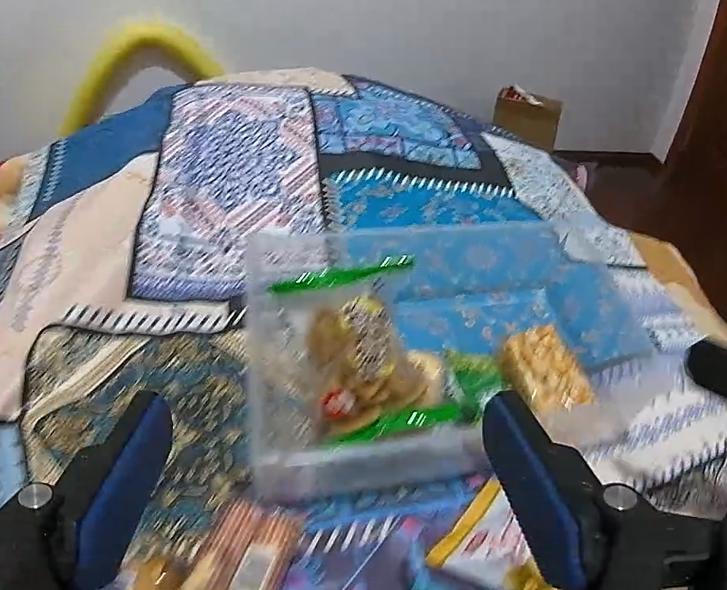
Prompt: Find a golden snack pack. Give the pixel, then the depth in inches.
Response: (544, 368), 12 inches

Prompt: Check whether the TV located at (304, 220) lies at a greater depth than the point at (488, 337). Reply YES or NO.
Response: I don't see a TV.

